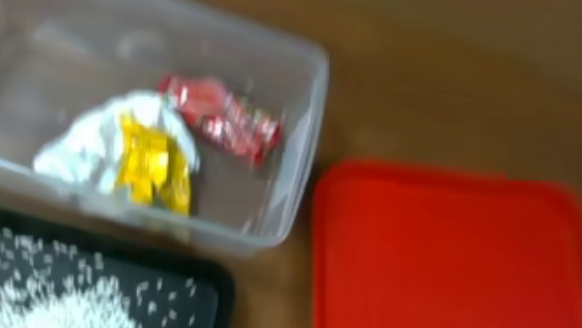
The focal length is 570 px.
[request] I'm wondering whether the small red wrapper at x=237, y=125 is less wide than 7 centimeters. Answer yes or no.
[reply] yes
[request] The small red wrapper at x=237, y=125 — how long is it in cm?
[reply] approximately 12.0 centimeters
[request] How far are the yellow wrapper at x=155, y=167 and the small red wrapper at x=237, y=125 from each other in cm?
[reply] approximately 9.2 centimeters
